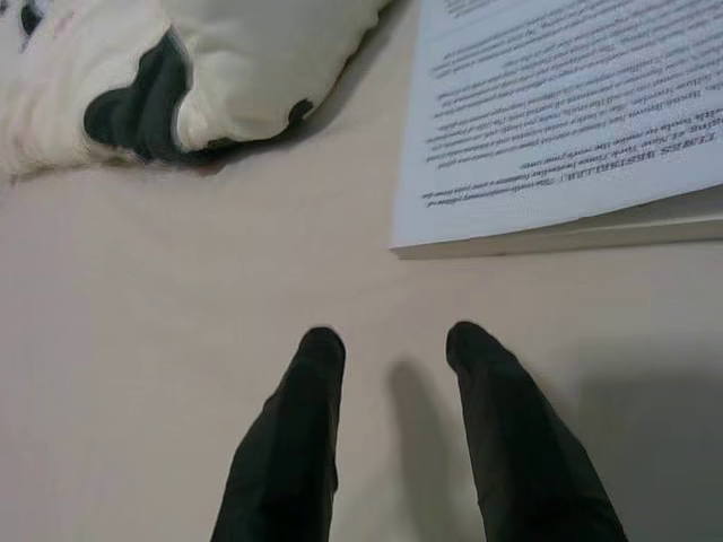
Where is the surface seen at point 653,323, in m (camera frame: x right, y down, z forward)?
(0.077, 0.014, 0.125)

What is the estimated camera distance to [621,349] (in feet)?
0.416

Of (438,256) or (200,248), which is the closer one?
(438,256)

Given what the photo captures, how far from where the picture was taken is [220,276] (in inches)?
10.17

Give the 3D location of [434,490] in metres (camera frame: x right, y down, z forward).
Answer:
(0.020, 0.068, 0.142)

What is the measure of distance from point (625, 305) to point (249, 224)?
19.2 centimetres

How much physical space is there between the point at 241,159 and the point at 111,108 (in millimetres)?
104

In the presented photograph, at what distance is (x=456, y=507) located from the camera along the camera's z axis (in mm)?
137

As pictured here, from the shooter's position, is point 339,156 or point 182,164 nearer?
point 339,156

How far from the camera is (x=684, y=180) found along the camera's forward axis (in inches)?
4.82

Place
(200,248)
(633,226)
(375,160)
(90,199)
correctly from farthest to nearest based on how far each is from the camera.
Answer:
(90,199) > (200,248) > (375,160) > (633,226)

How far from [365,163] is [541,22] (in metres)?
0.090

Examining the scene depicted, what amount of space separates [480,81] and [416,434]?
0.441ft

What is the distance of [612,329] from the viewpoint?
0.130 metres

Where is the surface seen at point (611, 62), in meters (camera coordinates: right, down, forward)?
(0.077, -0.066, 0.146)

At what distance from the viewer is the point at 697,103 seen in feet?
0.418

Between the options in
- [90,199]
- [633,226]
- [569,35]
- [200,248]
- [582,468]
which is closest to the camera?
[582,468]

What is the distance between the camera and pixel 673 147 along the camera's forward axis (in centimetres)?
12.7

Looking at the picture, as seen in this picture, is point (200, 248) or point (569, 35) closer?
point (569, 35)

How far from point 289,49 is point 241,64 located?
0.077 feet

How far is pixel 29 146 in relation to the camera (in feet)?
1.625

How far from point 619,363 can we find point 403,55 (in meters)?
0.168

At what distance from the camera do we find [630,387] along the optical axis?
0.123m
